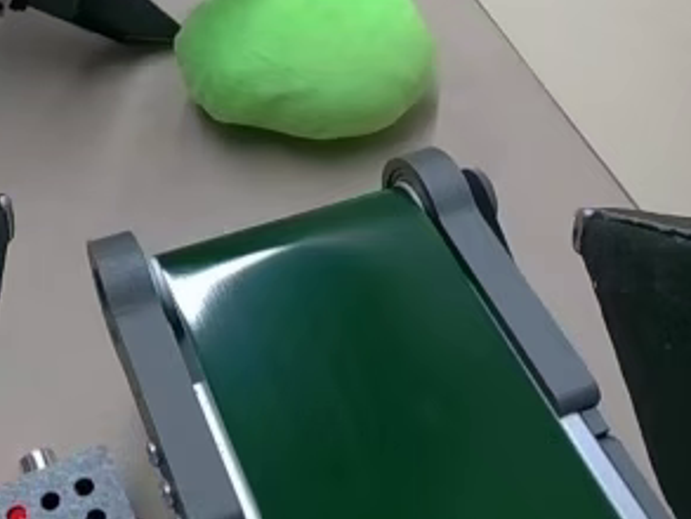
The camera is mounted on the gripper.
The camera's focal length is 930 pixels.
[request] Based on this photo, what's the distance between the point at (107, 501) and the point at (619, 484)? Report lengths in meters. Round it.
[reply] About 0.13 meters apart.
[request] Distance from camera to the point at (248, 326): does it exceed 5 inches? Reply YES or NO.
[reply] YES.
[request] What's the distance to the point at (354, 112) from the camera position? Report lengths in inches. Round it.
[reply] The camera is 14 inches from the point at (354, 112).
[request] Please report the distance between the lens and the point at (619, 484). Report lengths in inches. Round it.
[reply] That's 10 inches.
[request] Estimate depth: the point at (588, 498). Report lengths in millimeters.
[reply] I'd estimate 242 millimeters.
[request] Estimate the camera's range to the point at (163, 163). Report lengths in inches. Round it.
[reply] Its depth is about 14 inches.
